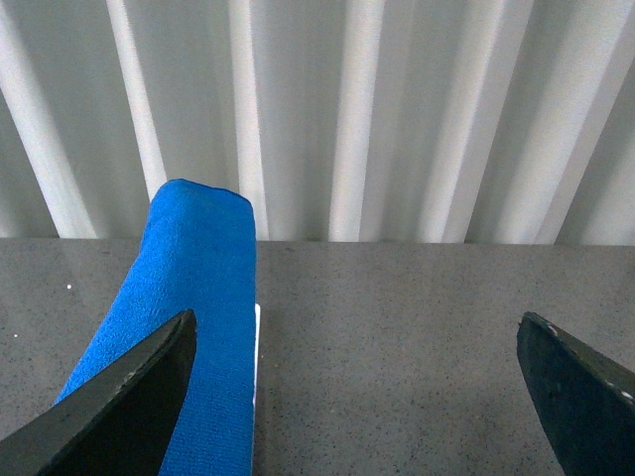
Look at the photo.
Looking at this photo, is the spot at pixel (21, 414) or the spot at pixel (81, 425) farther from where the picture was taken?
the spot at pixel (21, 414)
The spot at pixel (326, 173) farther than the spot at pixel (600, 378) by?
548 millimetres
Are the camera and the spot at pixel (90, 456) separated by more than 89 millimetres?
no
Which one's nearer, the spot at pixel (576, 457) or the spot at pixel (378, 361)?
the spot at pixel (576, 457)
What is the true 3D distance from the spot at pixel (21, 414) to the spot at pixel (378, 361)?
359 millimetres
